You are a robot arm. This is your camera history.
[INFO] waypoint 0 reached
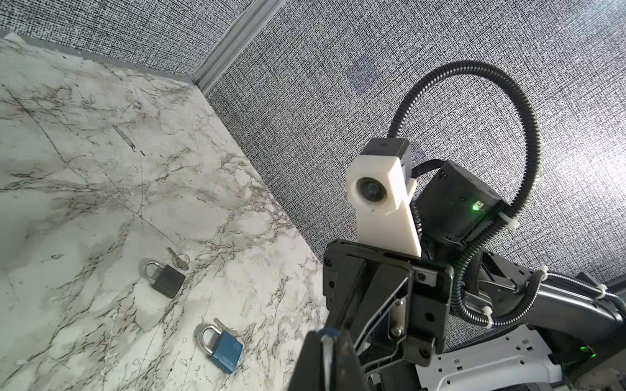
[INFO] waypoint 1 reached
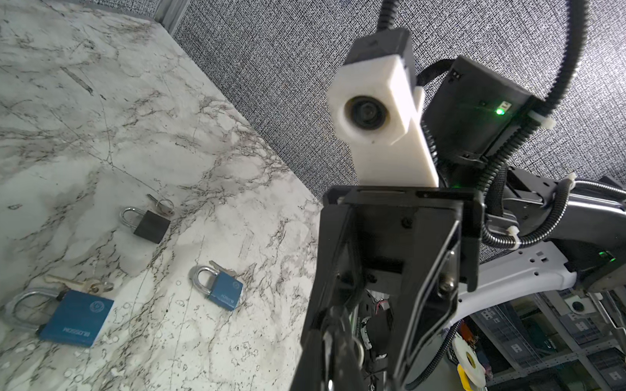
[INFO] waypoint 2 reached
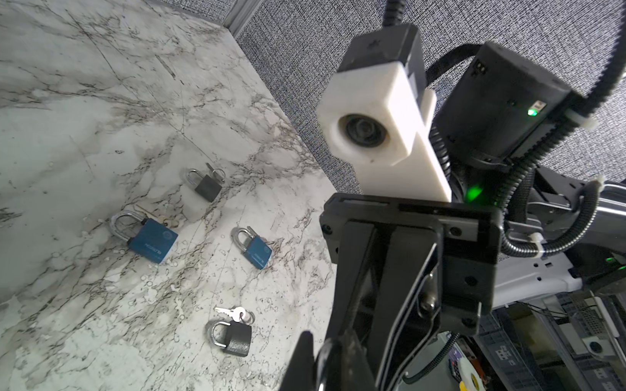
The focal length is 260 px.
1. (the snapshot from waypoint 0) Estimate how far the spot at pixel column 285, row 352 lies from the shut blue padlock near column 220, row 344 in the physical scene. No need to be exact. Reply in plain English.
I'd say 13 cm.
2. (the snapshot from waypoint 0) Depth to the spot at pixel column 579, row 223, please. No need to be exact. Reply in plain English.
It's about 58 cm away.
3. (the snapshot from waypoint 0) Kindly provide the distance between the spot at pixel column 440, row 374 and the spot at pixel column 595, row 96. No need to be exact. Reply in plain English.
Roughly 63 cm in a straight line.
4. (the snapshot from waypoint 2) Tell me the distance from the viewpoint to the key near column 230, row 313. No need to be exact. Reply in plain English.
It's 32 cm away.
